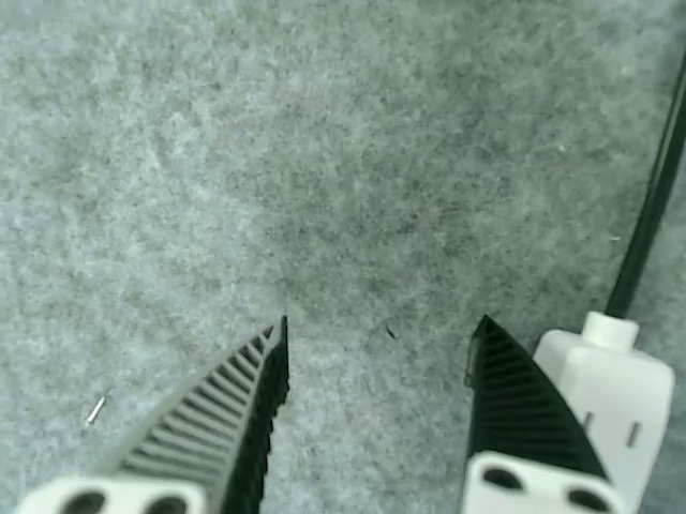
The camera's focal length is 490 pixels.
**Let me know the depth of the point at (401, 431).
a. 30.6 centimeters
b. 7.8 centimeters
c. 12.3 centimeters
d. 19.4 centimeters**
c

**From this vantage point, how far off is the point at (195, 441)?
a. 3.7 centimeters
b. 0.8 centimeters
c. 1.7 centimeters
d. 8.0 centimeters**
d

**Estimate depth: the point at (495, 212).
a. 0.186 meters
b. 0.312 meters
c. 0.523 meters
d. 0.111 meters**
d

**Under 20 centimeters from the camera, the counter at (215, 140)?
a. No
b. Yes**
b

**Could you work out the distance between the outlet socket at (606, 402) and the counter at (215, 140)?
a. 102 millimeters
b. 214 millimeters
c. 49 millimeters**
a

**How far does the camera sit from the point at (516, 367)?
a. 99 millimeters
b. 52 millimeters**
a

